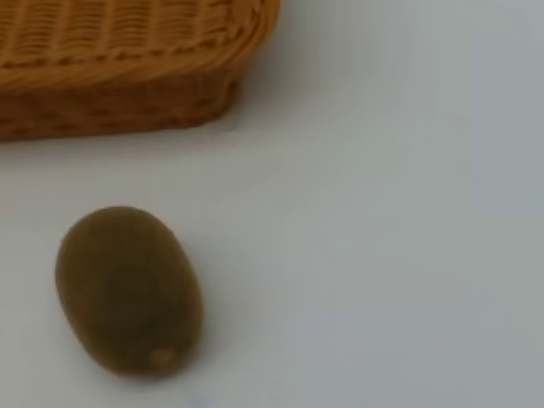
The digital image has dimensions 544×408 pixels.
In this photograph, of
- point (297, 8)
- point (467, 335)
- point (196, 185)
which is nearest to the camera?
point (467, 335)

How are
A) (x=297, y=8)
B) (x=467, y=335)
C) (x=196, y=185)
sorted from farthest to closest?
1. (x=297, y=8)
2. (x=196, y=185)
3. (x=467, y=335)

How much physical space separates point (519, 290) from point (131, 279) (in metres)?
0.160

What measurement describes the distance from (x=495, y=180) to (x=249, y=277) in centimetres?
12.4

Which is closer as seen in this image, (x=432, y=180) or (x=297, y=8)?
(x=432, y=180)

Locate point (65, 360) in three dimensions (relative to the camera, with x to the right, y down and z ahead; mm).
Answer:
(-85, 65, 468)

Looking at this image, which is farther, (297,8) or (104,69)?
(297,8)

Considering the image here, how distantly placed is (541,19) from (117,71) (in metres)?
0.238

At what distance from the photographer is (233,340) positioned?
46.4 cm

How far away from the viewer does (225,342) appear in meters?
0.464

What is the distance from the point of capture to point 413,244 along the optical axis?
489 mm

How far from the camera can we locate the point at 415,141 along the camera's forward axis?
1.763 ft

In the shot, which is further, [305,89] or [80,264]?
[305,89]

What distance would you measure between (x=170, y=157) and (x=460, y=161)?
142 mm

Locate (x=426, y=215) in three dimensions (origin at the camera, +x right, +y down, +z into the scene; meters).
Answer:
(0.070, 0.005, 0.500)

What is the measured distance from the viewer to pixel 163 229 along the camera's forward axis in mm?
465

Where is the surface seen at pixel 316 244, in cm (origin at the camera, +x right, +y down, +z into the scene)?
(2.0, 1.8, 49.6)

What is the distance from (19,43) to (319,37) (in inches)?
6.59

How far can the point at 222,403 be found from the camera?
44.2 cm

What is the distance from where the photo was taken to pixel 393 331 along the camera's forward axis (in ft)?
1.495

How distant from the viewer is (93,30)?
0.630 metres

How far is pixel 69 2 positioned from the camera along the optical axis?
65.2cm
